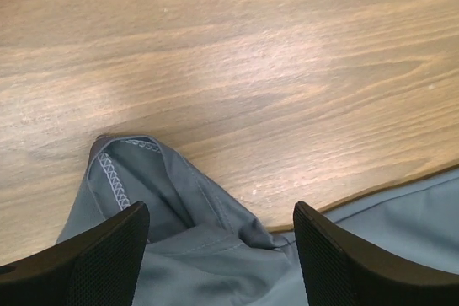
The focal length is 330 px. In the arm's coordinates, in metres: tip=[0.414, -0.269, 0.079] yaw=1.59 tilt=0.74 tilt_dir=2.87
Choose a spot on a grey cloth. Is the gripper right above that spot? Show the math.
Grey cloth: pixel (220, 300)
Spot straight below the gripper: (198, 181)
Offset right in the image ≈ 0.013 m
Offset up in the image ≈ -0.086 m
Image right, in the arm's axes = (cos(yaw), sin(yaw)) = (cos(1.59), sin(1.59)) = (-0.019, 1.000)
Image up, in the arm's axes = (-sin(yaw), cos(yaw)) = (-1.000, -0.019)
Move = offset right × image right + offset up × image up = 0.013 × (-0.019, 1.000) + (-0.086) × (-1.000, -0.019) = (0.086, 0.015) m
New position = tip + move = (0.414, -0.269) + (0.086, 0.015) = (0.500, -0.254) m
Distance to move = √(0.086² + 0.015²) = 0.087 m
Lined up (within 0.02 m)? 0.087 ≥ 0.02, so no
